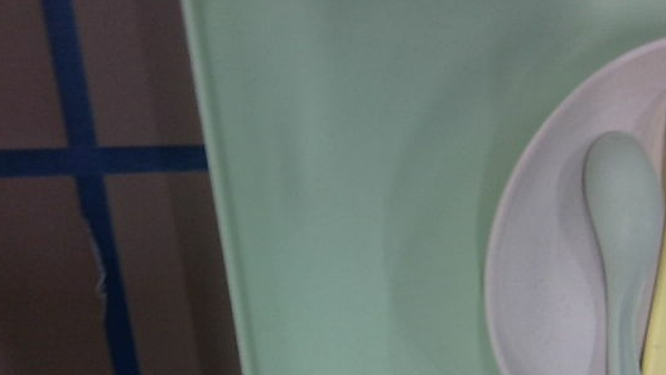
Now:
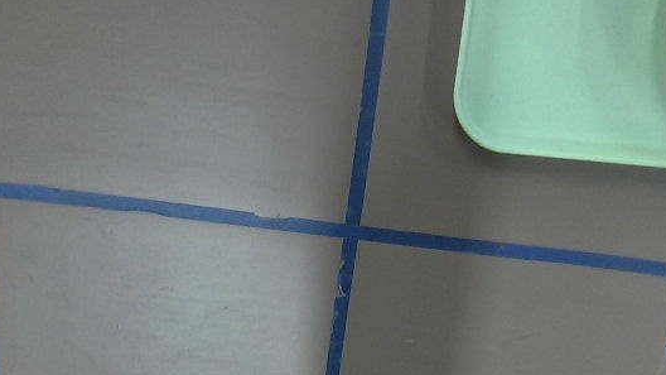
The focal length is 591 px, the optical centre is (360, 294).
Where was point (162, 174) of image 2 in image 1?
out of view
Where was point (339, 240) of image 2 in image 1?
out of view
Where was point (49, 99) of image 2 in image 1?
out of view
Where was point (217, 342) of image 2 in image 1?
out of view
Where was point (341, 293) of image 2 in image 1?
out of view
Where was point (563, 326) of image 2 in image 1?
out of view
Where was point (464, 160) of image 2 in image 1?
out of view
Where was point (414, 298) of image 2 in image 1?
out of view
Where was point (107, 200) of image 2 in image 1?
out of view
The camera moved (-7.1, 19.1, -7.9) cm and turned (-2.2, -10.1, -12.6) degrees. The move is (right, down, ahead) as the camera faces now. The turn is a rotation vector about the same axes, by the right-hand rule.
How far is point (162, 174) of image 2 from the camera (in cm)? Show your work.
Match in image 1: out of view, so can't triangulate
Estimated depth ≈ 37.1 cm
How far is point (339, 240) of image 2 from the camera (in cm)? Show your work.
Match in image 1: out of view, so can't triangulate
Estimated depth ≈ 38.9 cm
